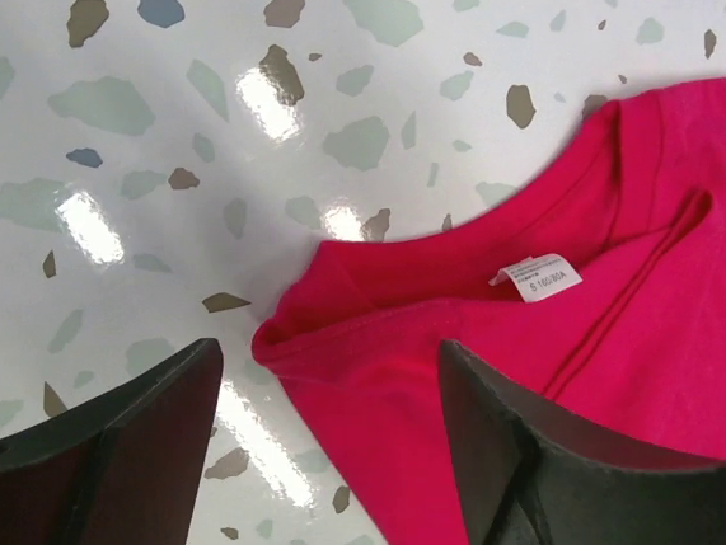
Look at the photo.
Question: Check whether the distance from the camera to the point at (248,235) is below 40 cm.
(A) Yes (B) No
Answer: A

